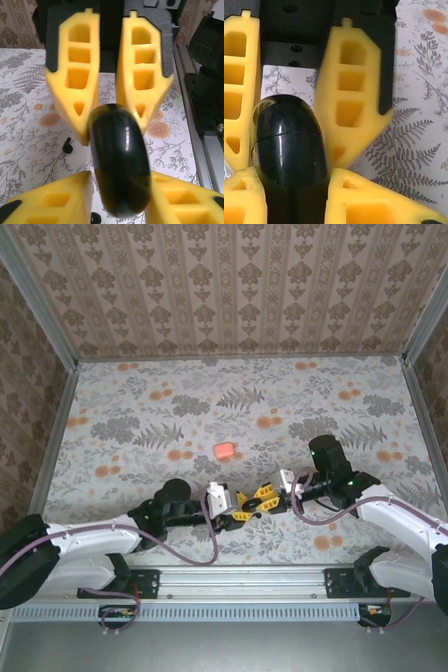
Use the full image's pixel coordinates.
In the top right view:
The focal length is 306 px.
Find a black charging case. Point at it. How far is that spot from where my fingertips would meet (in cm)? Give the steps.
Where the fingertips would meet: at (294, 187), depth ≈ 9.3 cm
Black charging case: at (287, 165), depth ≈ 8.3 cm
Forward = object depth − fingertip depth = 8.3 − 9.3 = -1.0 cm
Right of the fingertips ≈ -0.2 cm
Down from the fingertips ≈ -1.0 cm
Distance = √(forward² + right² + down²) = √((-1.0)² + (-0.2)² + (-1.0)²) = 1.4 cm
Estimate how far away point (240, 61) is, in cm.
11.8
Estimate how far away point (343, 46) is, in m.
0.125
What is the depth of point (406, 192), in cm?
27.2
